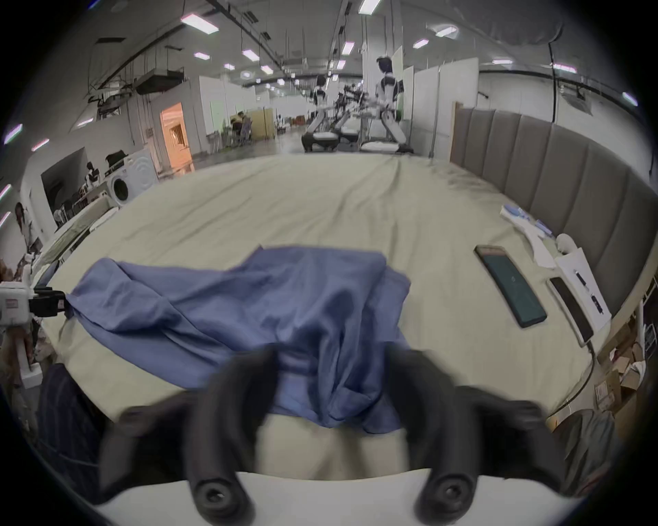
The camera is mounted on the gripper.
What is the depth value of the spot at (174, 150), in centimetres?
It's roughly 510.4 centimetres from the lens.

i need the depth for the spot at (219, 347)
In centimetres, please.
The depth is 18.4 centimetres.

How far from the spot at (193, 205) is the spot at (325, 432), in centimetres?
Approximately 59.5 centimetres.

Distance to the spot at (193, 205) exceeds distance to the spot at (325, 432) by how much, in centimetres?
Approximately 34.1 centimetres.

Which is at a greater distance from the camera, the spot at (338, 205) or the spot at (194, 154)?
The spot at (194, 154) is the more distant one.

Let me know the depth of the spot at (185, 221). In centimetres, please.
About 38.0 centimetres from the camera.

